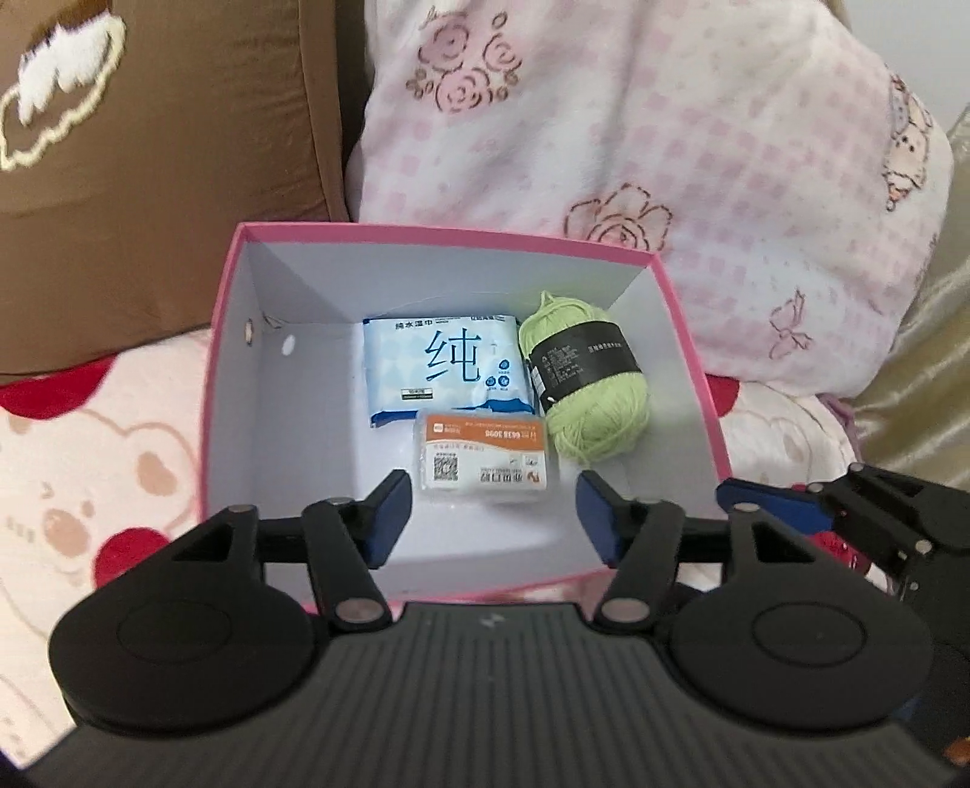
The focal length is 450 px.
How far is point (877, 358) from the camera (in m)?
0.399
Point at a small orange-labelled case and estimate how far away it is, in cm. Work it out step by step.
Position in the image: (482, 455)
Edge pixels: (417, 455), (546, 459)
Span in pixels = sqrt((546 - 417)^2 + (459 - 455)^2) = 129 px
Physical span: about 8.5 cm
Distance = focal length * physical span / span in pixels = 450 * 8.5 / 129 = 29.7 cm
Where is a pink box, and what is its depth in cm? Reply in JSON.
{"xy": [225, 339], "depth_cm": 21.0}
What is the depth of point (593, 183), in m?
0.290
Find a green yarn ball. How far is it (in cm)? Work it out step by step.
Position in the image: (592, 393)
Edge pixels: (560, 297), (614, 455)
Span in pixels = sqrt((614 - 560)^2 + (455 - 297)^2) = 167 px
Physical span: about 11.8 cm
Distance = focal length * physical span / span in pixels = 450 * 11.8 / 167 = 31.8 cm
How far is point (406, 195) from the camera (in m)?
0.293
